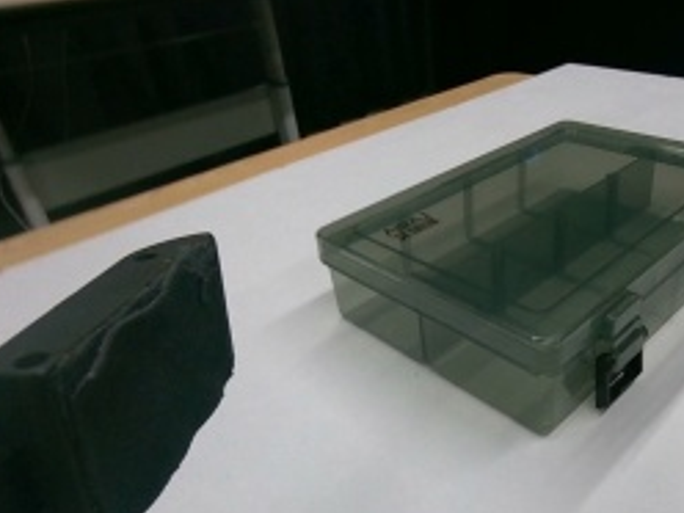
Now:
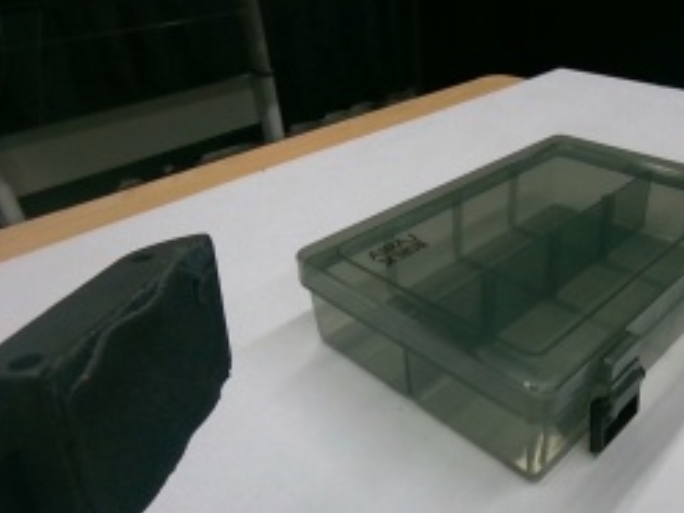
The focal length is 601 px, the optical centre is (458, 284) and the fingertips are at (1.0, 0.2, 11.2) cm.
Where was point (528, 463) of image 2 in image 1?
[537, 418]
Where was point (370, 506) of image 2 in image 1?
[390, 460]
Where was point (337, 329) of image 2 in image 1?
[357, 305]
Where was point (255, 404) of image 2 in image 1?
[279, 375]
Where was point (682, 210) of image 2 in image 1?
out of view
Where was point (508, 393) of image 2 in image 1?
[518, 348]
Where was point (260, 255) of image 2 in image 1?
[279, 243]
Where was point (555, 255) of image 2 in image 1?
[562, 231]
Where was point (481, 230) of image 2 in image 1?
[492, 213]
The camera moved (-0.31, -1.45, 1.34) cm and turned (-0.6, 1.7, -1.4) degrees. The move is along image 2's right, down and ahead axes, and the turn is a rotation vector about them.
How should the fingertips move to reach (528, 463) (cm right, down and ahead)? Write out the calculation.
Match in image 1: (537, 418)
Lens distortion: small
Corrected for the turn = (537, 418) rotated by (0.6, -1.7, 1.4) degrees = (516, 413)
Disparity in y = 413 − 463 = -50 px
Pixels from centre = 413 − 284 = 129 px
Depth = (focal length × move down − pixels from centre × move ahead) ÷ disparity = (601 × (-1.45) − 129 × 1.34) ÷ (-50) = (-871.45 − 172.86) ÷ (-50) = -1044.31 ÷ (-50) = 20.9 cm
Right of the camera = (x − centre x) × depth ÷ focal length = (528 − 458) × 20.9 ÷ 601 = 2.4 cm
Down from the camera = (y − centre y) × depth ÷ focal length = (463 − 284) × 20.9 ÷ 601 = 6.2 cm
Offset = (right, down, depth) − fingertips = (2.4, 6.2, 20.9) − (1.0, 0.2, 11.2) = (1.4, 6.0, 9.7) cm
Between the fingers? no
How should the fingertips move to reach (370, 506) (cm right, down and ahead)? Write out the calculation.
Match in image 1: (390, 460)
Lens distortion: small
Corrected for the turn = (390, 460) rotated by (0.6, -1.7, 1.4) degrees = (368, 452)
Disparity in y = 452 − 506 = -54 px
Pixels from centre = 452 − 284 = 168 px
Depth = (focal length × move down − pixels from centre × move ahead) ÷ disparity = (601 × (-1.45) − 168 × 1.34) ÷ (-54) = (-871.45 − 225.12) ÷ (-54) = -1096.57 ÷ (-54) = 20.3 cm
Right of the camera = (x − centre x) × depth ÷ focal length = (370 − 458) × 20.3 ÷ 601 = -3.0 cm
Down from the camera = (y − centre y) × depth ÷ focal length = (506 − 284) × 20.3 ÷ 601 = 7.5 cm
Offset = (right, down, depth) − fingertips = (-3.0, 7.5, 20.3) − (1.0, 0.2, 11.2) = (-4.0, 7.3, 9.1) cm
Between the fingers? no
